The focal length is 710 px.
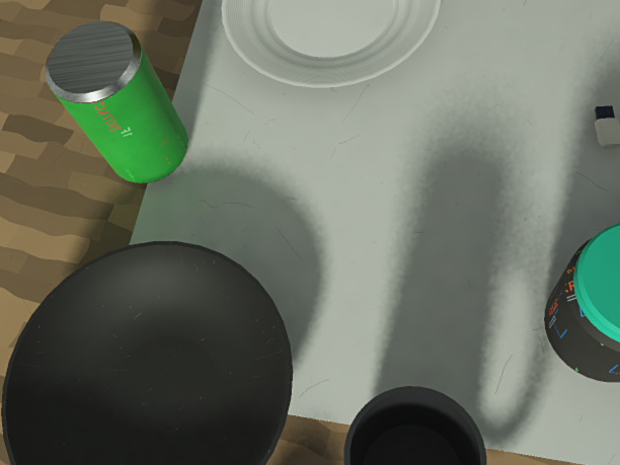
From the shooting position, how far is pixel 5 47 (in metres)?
0.636

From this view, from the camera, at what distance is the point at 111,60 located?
18.01 inches

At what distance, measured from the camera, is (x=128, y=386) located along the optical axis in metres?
0.492

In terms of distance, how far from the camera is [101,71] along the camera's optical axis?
0.455 meters

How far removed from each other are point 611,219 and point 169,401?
0.333 m

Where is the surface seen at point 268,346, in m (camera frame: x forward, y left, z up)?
(0.471, 0.027, -0.076)

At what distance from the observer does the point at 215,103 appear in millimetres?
582

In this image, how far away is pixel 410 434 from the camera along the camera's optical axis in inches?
18.00

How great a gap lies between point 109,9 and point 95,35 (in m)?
0.190

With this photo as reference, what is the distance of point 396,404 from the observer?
0.388 m

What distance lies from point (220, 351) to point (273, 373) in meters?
0.049

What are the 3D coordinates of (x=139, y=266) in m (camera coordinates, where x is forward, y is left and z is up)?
(0.499, 0.120, -0.024)

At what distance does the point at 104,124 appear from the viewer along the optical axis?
475mm

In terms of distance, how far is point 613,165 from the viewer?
518 mm

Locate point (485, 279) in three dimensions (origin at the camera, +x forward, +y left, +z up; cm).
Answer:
(49.6, -12.3, -3.2)
